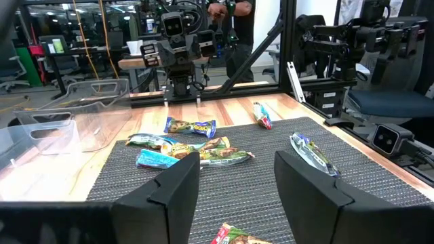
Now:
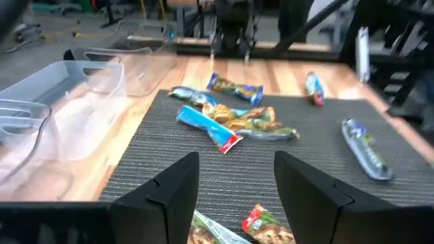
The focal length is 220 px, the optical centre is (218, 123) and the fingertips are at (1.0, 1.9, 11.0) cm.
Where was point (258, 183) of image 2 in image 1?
[223, 205]
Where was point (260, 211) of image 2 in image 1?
[227, 229]
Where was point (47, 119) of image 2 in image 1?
out of view
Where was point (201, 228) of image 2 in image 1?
out of view
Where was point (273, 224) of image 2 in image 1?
[241, 236]
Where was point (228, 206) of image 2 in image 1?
[197, 234]
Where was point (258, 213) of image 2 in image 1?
[225, 231]
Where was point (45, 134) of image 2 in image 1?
out of view
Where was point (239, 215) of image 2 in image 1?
[209, 240]
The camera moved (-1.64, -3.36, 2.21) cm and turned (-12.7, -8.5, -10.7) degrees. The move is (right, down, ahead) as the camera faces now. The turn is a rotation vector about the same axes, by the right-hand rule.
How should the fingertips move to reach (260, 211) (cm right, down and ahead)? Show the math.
Match in image 1: (227, 229)
Lens distortion: small
Without the rotation = (227, 229) rotated by (12.7, 8.5, 10.7) degrees = (244, 178)
Shift in y = 178 − 211 = -33 px
Pixels from centre = 178 − 123 = 55 px
Depth = (focal length × move down − pixels from centre × move ahead) ÷ shift = (220 × (-3.36) − 55 × 2.21) ÷ (-33) = (-739.2 − 121.55) ÷ (-33) = -860.75 ÷ (-33) = 26.1 cm
Right of the camera = (x − centre x) × depth ÷ focal length = (260 − 218) × 26.1 ÷ 220 = 5.0 cm
Down from the camera = (y − centre y) × depth ÷ focal length = (211 − 123) × 26.1 ÷ 220 = 10.4 cm
Offset = (right, down, depth) − fingertips = (5.0, 10.4, 26.1) − (1.0, 1.9, 11.0) = (4.0, 8.5, 15.1) cm
Would the fingertips close on that exact spot? no
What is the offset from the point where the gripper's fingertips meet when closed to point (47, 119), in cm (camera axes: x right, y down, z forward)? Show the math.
Match in image 1: out of view, so can't triangulate
Depth ≈ 23.9 cm
Right of the camera ≈ -18.8 cm
Down from the camera ≈ -0.5 cm
Offset = (right, down, depth) − fingertips = (-18.8, -0.5, 23.9) − (1.0, 1.9, 11.0) = (-19.8, -2.4, 12.9) cm
Would the fingertips close on that exact spot? no
